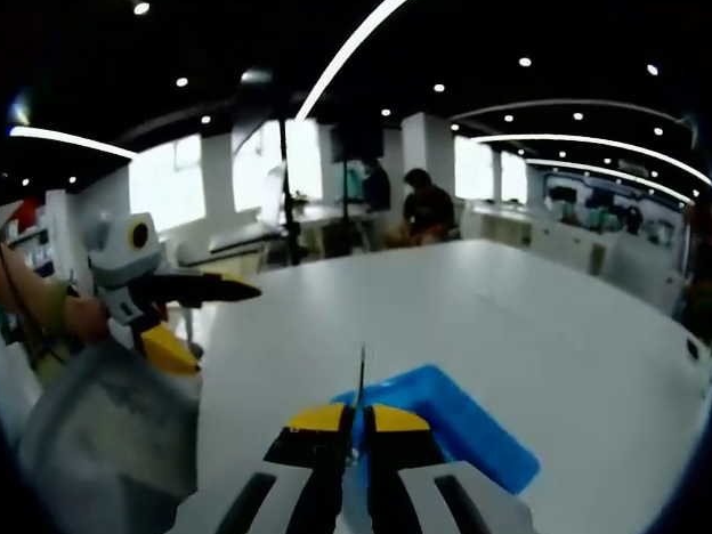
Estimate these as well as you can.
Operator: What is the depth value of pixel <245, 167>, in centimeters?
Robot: 358cm
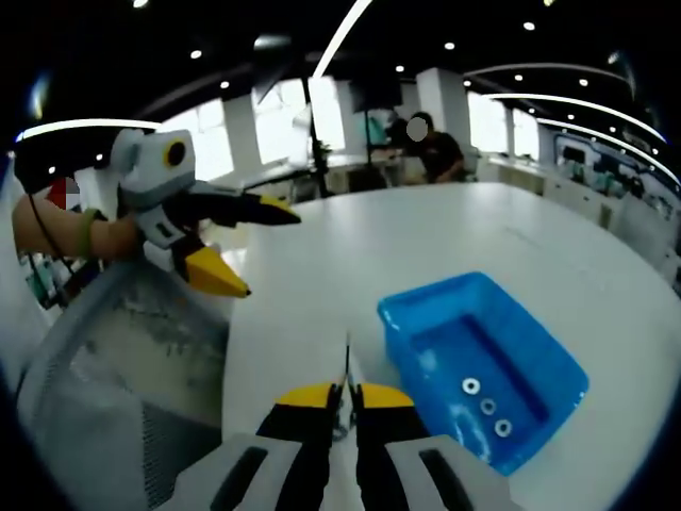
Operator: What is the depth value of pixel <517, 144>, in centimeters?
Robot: 366cm
